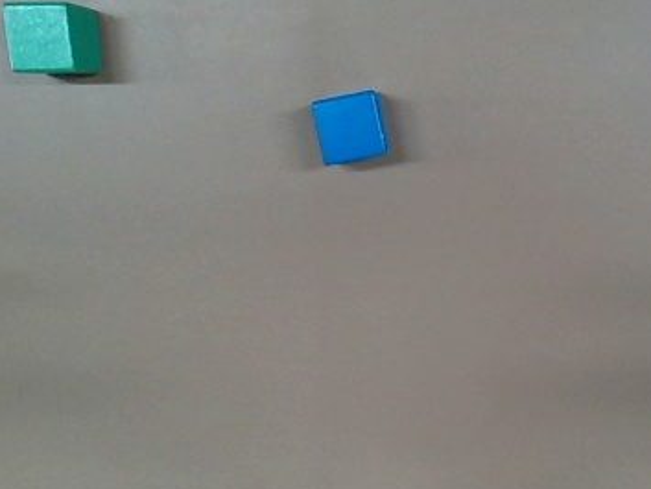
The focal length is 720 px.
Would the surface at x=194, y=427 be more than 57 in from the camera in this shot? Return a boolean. False
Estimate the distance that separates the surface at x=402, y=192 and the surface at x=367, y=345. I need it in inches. Roughly 5.5 in
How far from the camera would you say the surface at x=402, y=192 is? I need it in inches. Roughly 23.8 in
